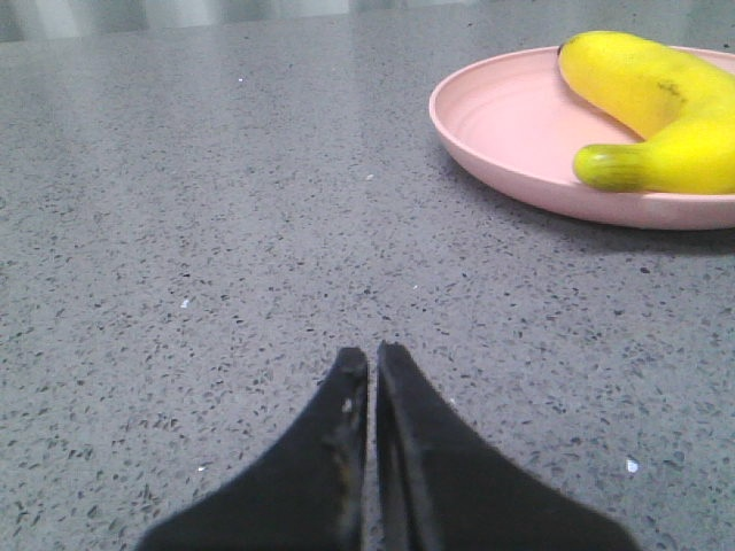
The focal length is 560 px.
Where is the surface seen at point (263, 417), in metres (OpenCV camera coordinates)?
(-0.031, 0.049, 0.170)

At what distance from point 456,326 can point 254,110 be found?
0.823 feet

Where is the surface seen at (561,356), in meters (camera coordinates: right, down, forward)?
(0.063, 0.034, 0.185)

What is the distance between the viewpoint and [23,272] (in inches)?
9.40

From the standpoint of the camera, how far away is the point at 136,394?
0.179 meters

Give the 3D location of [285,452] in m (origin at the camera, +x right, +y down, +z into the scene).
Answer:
(-0.011, 0.026, 0.073)

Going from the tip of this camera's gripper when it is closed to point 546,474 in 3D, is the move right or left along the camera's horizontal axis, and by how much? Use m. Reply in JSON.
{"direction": "right", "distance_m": 0.047}

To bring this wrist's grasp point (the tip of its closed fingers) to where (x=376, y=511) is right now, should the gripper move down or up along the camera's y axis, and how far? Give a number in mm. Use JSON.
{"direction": "down", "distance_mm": 33}

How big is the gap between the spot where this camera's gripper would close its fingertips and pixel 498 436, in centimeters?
6.1

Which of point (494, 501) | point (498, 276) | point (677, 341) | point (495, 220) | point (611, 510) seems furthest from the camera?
point (495, 220)

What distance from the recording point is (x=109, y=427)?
169 mm

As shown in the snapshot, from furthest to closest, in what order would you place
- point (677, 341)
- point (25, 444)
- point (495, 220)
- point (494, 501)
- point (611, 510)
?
point (495, 220) → point (677, 341) → point (25, 444) → point (611, 510) → point (494, 501)

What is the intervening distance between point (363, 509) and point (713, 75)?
23.9 cm

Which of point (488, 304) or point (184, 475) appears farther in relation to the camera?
point (488, 304)

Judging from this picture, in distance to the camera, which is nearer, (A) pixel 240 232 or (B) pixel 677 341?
(B) pixel 677 341

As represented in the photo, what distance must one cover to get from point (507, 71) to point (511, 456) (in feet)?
0.912

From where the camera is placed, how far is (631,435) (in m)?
0.159

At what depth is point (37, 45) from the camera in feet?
1.877

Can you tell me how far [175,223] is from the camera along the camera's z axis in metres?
0.267

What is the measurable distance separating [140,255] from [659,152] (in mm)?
212

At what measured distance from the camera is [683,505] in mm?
142

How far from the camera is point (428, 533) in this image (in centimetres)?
5.3

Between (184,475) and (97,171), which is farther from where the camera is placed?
(97,171)

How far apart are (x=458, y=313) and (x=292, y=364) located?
2.45 inches

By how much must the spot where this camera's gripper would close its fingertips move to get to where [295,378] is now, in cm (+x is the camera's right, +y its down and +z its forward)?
(-2.3, 0.7, 6.6)

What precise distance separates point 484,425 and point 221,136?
25.9 centimetres

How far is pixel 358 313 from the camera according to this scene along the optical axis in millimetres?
207
